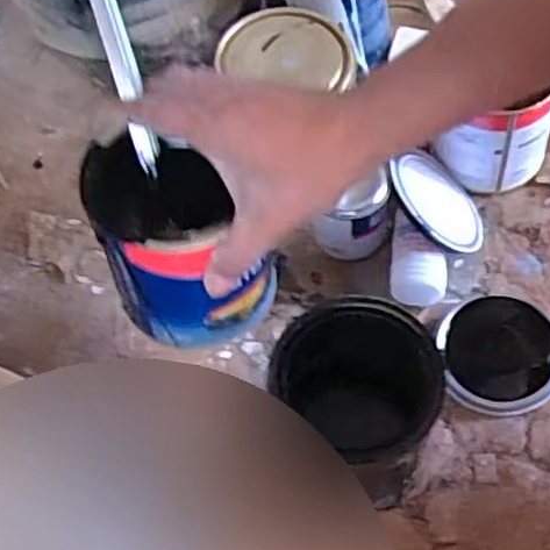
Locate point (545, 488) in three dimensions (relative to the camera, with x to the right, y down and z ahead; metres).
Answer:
(0.197, 0.156, 0.527)

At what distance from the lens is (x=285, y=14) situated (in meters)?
0.59

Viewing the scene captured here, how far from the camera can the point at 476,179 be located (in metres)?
0.63

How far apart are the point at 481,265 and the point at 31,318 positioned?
37.6 cm

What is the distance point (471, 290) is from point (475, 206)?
8.2 centimetres

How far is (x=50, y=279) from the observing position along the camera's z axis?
25.72 inches

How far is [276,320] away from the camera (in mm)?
616

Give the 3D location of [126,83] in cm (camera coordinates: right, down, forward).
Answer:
(-8.8, -11.4, 45.4)

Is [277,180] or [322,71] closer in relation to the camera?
[277,180]

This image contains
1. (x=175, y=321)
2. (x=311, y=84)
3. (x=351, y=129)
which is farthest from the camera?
(x=311, y=84)

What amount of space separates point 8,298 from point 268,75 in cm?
28.6

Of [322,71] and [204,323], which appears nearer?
[204,323]

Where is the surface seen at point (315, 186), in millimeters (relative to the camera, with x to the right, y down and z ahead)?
(23, -49, 408)

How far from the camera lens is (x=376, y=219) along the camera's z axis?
0.58 metres

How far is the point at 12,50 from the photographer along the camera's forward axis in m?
0.76

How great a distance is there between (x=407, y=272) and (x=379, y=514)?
18.1cm

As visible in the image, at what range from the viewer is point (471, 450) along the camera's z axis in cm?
55.1

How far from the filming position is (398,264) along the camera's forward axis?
0.58 meters

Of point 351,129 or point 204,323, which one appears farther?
point 204,323

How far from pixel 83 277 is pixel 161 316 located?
0.20m

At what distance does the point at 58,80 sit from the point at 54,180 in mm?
114

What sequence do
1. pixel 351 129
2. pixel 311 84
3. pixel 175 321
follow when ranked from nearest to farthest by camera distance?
pixel 351 129 → pixel 175 321 → pixel 311 84

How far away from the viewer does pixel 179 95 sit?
1.406 ft
